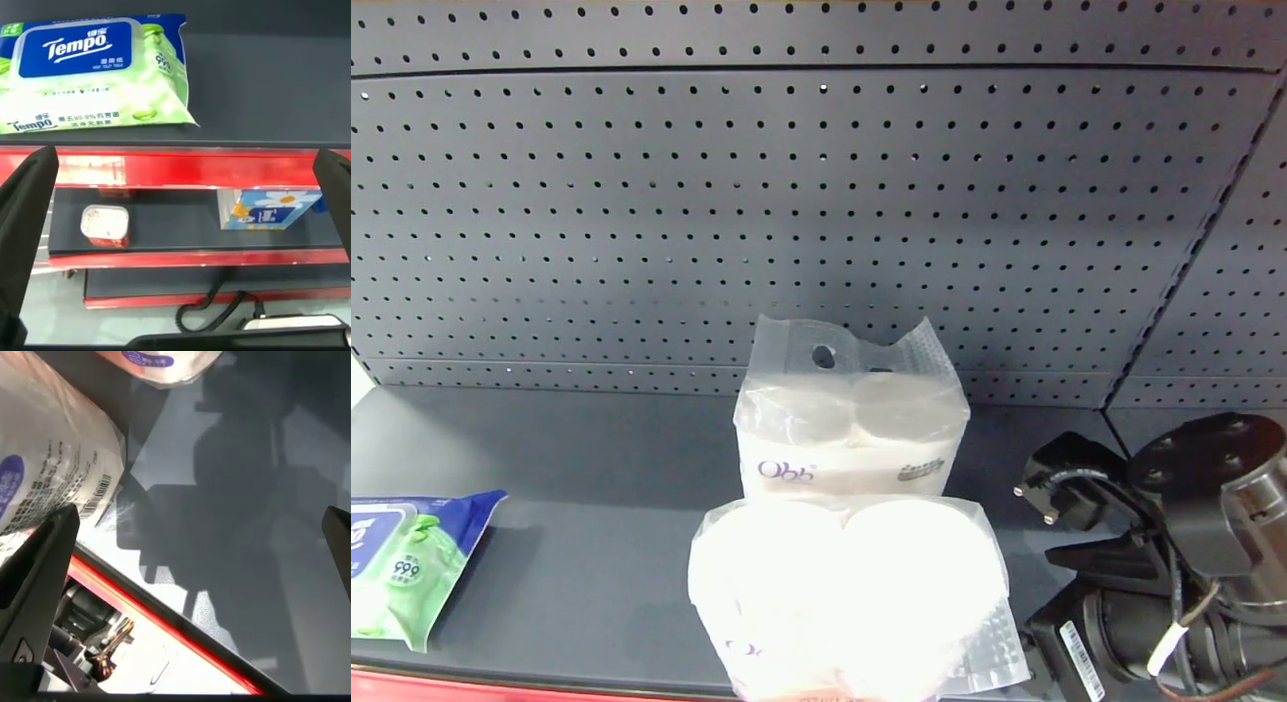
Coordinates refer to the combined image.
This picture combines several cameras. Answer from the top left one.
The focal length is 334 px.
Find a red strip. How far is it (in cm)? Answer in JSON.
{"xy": [174, 168], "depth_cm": 32.4}
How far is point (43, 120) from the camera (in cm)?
29.3
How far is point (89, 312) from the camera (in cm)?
119.6
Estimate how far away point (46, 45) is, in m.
0.297
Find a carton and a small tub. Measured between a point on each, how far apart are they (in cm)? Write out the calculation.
Carton: at (261, 206), depth ≈ 61.3 cm
Small tub: at (105, 222), depth ≈ 66.8 cm
Offset across the image ≈ 29.8 cm
Depth offset = 66.8 - 61.3 = 5.5 cm
Distance = √(offset across the image² + depth offset²) = √(29.8² + 5.5²) = 30.3 cm
